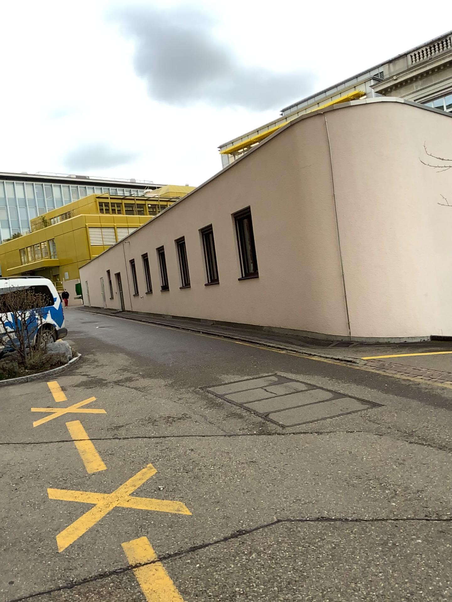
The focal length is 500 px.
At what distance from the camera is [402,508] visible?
294 centimetres

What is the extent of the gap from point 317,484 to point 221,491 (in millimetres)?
649

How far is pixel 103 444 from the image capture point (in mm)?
4465

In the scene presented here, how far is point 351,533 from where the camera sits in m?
2.70

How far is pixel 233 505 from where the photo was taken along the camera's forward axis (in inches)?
124

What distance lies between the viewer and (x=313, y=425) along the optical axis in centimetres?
460

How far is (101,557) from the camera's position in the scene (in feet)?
8.76

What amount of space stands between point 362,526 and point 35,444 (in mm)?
3148

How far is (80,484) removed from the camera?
12.2ft

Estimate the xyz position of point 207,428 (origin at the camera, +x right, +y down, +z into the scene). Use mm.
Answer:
(-170, 1278, 4781)

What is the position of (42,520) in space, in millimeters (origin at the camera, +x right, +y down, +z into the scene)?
(-1166, 1440, 3193)

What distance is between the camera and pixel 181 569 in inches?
98.7

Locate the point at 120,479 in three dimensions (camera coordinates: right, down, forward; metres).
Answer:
(-0.79, 1.39, 3.75)

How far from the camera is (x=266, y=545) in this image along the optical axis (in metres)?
2.66
